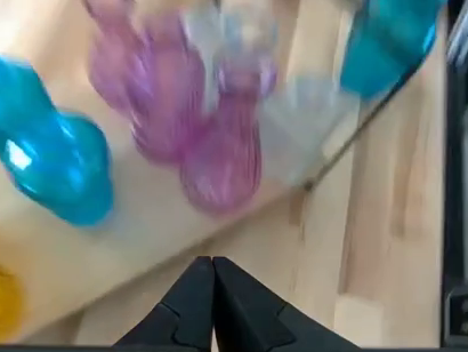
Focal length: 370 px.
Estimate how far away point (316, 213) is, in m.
0.369
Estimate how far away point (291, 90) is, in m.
0.270
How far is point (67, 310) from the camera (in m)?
0.290
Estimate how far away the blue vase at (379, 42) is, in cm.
36.1
